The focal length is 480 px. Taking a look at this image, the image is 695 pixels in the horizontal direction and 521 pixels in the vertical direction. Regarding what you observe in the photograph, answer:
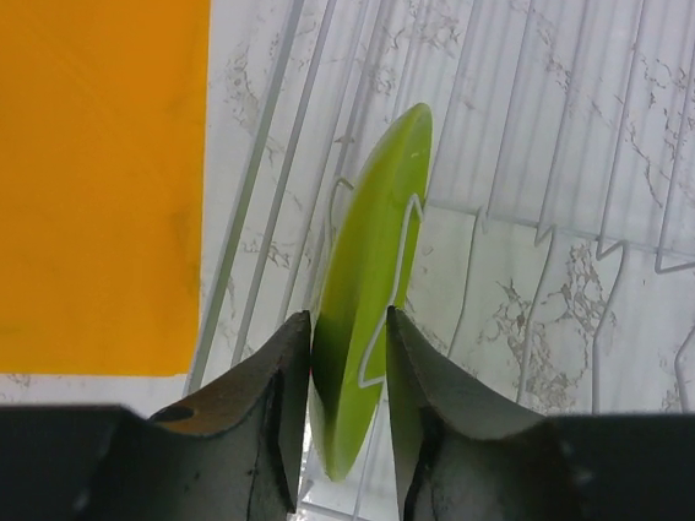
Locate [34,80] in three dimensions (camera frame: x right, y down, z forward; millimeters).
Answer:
(-202, -116, 310)

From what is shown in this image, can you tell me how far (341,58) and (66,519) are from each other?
0.988ft

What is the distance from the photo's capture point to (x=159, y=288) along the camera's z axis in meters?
0.290

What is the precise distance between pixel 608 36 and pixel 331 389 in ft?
0.904

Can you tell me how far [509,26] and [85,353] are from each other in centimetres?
32.4

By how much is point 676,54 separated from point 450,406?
30.3cm

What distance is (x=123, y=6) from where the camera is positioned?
31.2cm

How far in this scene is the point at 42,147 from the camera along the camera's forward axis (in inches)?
11.99

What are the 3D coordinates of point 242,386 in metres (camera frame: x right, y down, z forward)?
(-0.019, 0.023, 0.088)

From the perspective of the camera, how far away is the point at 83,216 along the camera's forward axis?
299mm

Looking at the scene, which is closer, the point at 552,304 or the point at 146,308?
the point at 552,304

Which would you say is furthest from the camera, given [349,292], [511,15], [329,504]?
[511,15]

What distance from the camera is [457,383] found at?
89mm

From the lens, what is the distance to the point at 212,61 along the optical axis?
30.4cm

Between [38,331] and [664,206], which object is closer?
[664,206]

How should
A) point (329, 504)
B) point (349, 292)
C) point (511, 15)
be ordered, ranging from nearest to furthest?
1. point (349, 292)
2. point (329, 504)
3. point (511, 15)

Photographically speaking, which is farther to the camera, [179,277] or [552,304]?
[179,277]

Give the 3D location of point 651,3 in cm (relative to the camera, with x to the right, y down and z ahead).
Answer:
(18.1, -15.3, 28.2)

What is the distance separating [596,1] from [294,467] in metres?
0.315

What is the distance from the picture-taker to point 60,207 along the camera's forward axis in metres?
0.300

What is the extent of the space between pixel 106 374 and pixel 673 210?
344mm

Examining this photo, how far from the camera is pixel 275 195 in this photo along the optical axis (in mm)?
290

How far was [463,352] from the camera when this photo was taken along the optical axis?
0.883 feet
